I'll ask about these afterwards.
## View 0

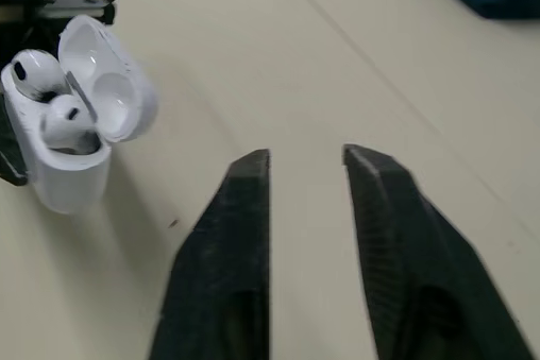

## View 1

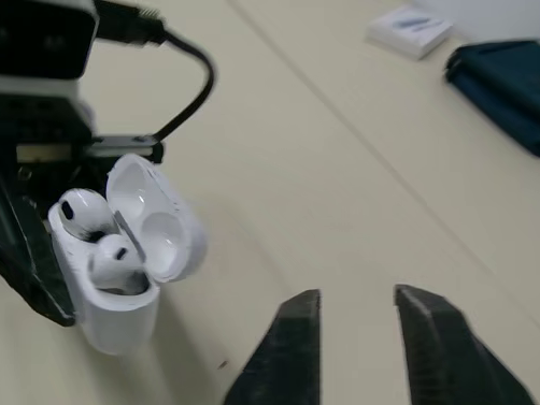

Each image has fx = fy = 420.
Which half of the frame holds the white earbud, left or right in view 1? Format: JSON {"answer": "left"}
